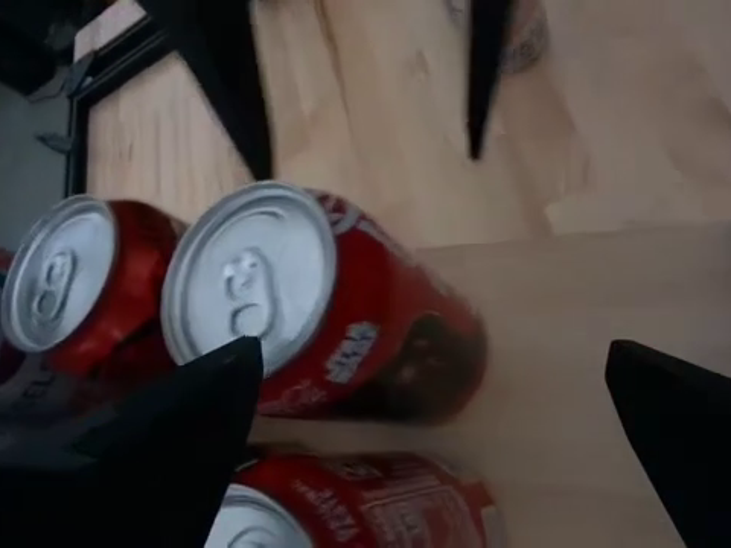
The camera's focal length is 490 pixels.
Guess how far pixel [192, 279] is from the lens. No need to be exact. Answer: 14 cm
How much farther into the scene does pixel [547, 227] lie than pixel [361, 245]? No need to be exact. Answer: 24 cm
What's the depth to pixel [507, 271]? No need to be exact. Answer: 22 cm
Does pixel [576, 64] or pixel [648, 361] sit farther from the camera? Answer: Pixel [576, 64]
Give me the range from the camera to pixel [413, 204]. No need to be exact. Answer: 43 cm
